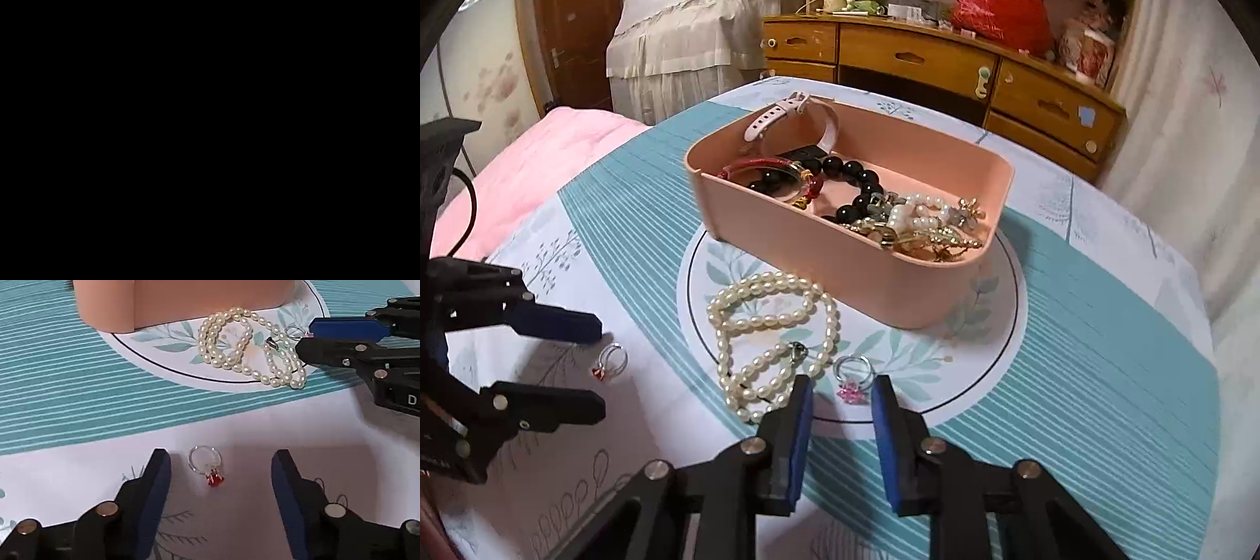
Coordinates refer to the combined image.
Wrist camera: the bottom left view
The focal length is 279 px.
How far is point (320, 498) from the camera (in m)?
0.08
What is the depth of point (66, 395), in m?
0.14
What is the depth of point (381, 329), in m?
0.16
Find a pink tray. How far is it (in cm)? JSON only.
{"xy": [174, 293], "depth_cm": 16.3}
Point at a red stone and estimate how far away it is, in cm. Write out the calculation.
Position in the image: (208, 465)
Edge pixels: (191, 449), (224, 477)
Size in pixels = sqrt((224 - 191)^2 + (477 - 449)^2) = 43 px
Actual size: about 2.1 cm
Distance = focal length * actual size / size in pixels = 279 * 2.1 / 43 = 13.6 cm
